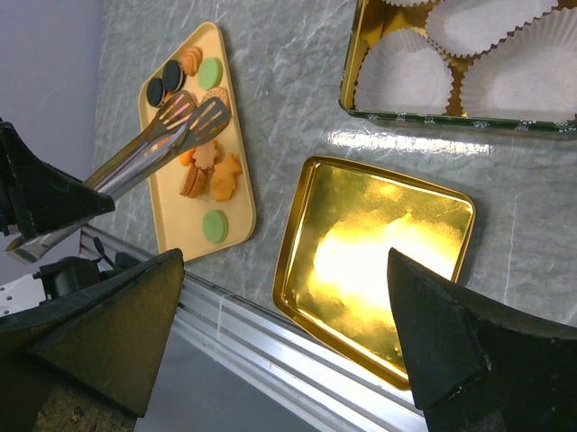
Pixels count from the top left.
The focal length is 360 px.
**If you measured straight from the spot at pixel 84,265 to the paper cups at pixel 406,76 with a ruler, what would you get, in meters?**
~0.493 meters

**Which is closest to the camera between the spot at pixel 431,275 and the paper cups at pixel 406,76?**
the spot at pixel 431,275

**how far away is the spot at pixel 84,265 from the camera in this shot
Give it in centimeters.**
~51.2 centimeters

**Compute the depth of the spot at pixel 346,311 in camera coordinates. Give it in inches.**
~13.7 inches

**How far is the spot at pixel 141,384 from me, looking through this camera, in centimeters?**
~10.9 centimeters

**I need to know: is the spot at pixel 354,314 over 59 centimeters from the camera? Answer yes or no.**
no

